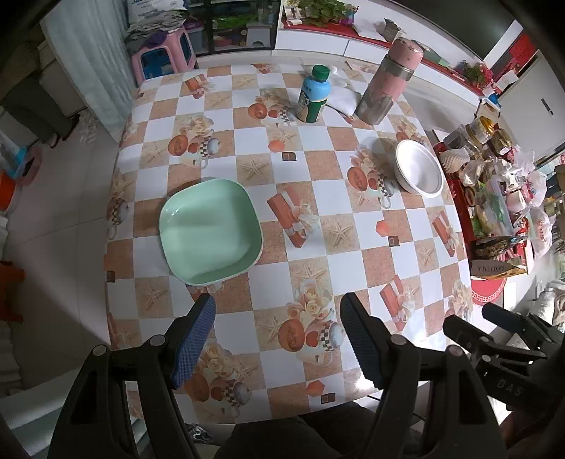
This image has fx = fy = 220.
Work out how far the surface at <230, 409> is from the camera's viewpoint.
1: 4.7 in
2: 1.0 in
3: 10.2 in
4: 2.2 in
3: 10.2 in
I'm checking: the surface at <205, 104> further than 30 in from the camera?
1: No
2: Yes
1: No
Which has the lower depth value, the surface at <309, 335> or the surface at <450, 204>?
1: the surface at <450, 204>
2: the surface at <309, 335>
2: the surface at <309, 335>
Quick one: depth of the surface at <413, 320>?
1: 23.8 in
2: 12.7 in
2: 12.7 in
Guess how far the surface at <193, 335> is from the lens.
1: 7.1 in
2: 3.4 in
2: 3.4 in
